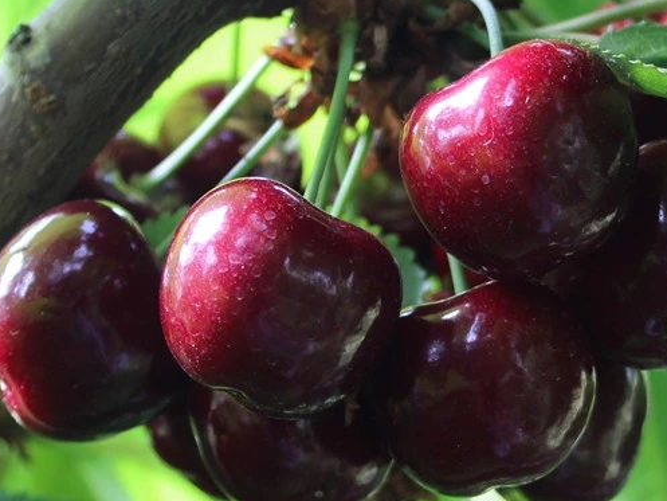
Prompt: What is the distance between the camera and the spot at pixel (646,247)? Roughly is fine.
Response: 19 cm

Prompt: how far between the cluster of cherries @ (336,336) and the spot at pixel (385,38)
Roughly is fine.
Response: 5 cm

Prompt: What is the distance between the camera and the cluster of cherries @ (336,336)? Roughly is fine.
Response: 18 cm

